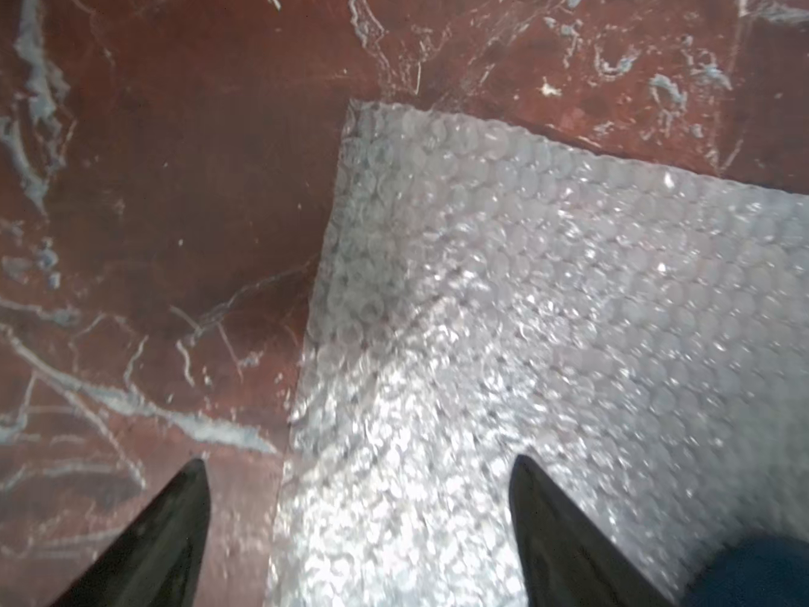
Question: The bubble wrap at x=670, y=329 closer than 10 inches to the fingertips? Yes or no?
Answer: yes

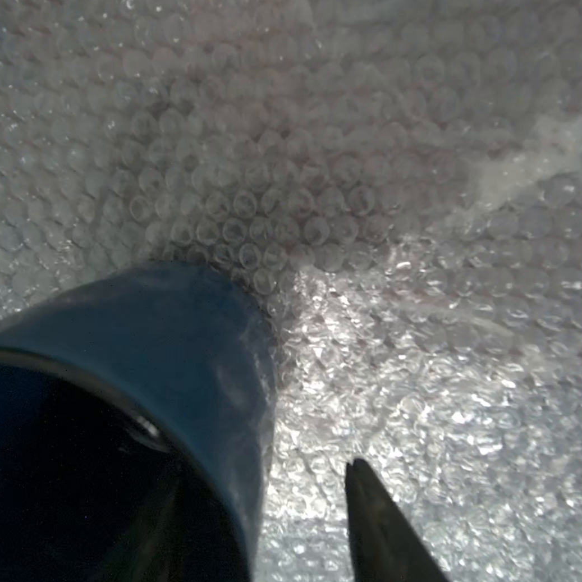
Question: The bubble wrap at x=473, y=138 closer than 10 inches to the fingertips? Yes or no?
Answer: yes

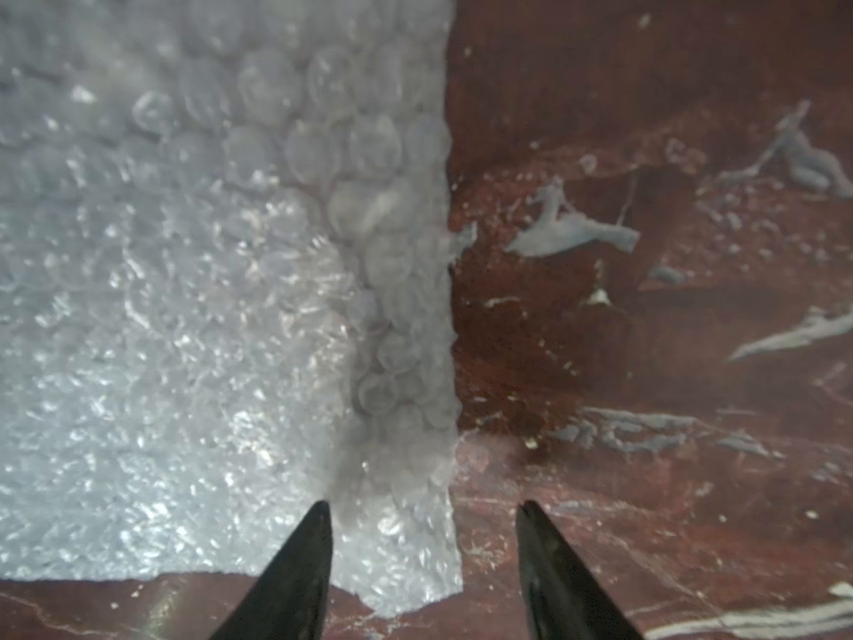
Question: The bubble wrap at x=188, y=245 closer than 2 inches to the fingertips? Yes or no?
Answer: no

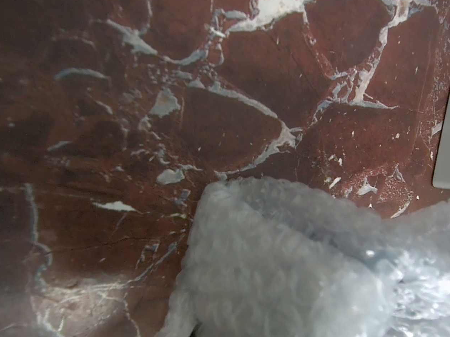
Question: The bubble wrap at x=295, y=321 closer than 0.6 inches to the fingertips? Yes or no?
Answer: no

